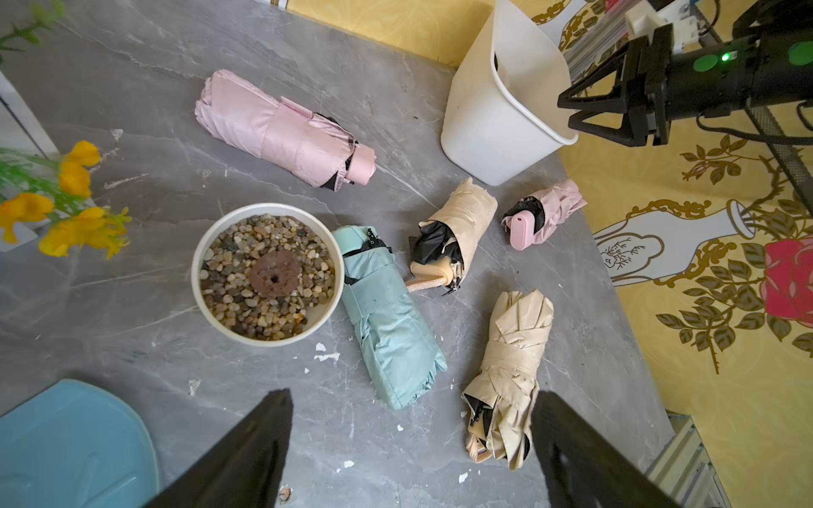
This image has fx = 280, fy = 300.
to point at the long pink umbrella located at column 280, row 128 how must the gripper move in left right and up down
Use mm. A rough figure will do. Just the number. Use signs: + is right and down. [-121, -60]
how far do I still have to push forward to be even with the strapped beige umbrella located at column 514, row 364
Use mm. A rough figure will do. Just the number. 160
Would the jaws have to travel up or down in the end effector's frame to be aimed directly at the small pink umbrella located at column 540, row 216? down
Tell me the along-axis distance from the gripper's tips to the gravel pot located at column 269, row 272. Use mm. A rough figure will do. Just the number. 104
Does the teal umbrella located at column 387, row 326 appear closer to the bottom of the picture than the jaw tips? no
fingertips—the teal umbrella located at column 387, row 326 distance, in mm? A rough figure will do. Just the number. 163
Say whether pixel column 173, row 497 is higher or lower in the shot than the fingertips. lower
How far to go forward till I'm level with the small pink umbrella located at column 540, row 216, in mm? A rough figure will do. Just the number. 332
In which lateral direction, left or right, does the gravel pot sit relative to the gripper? left
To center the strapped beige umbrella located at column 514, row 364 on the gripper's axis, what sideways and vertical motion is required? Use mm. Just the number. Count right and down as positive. [116, 160]
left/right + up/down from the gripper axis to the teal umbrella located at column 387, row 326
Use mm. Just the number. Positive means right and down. [-19, 88]
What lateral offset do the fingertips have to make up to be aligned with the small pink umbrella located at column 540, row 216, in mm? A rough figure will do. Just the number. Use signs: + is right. 196
